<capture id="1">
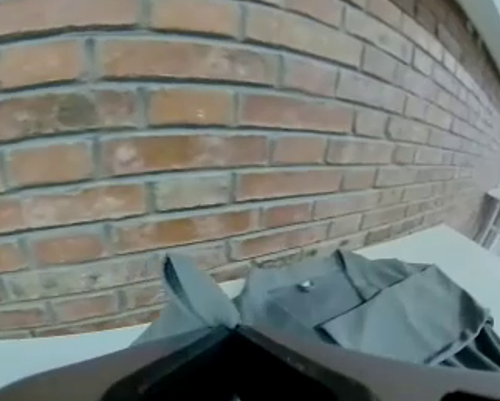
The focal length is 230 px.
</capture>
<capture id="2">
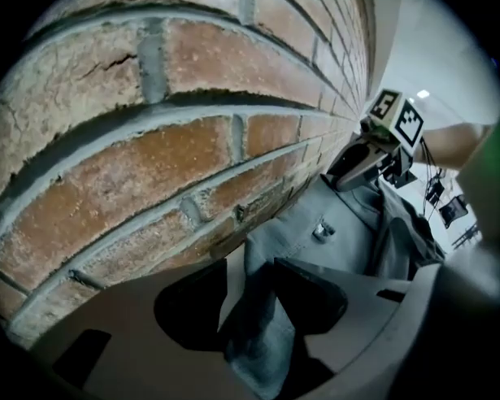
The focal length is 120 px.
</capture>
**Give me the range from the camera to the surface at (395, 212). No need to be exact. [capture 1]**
The camera is 26 in from the surface at (395, 212).

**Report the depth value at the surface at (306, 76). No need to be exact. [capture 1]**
It's about 13 in away.

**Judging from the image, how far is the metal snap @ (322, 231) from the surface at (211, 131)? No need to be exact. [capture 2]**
It comes to 6 in.

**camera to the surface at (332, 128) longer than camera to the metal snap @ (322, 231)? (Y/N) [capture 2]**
Y

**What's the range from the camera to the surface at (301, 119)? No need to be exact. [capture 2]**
I'd estimate 6 in.

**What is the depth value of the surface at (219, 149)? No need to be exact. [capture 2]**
Roughly 4 in from the viewpoint.

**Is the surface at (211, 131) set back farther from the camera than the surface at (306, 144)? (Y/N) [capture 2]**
N

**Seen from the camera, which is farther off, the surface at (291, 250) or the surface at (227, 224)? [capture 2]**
The farther one is the surface at (227, 224).

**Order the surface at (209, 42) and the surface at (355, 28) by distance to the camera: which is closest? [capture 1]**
Going with the surface at (209, 42).

